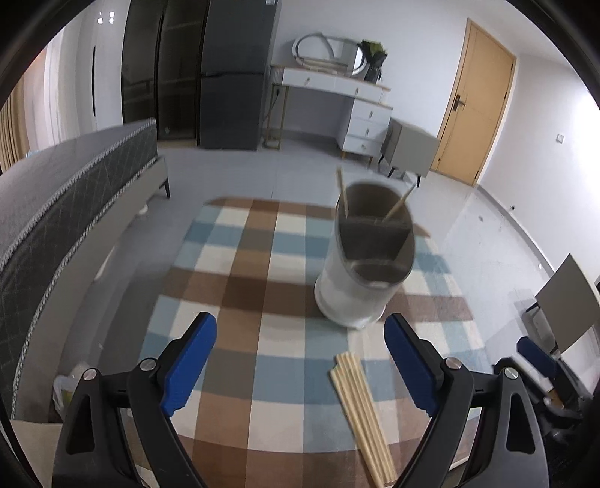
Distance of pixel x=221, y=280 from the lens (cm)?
35.8cm.
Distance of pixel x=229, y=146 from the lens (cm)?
166.0cm.
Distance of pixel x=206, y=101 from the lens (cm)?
135.1cm.
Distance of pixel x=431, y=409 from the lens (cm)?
5.8cm.
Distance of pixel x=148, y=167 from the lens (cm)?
83.2cm.
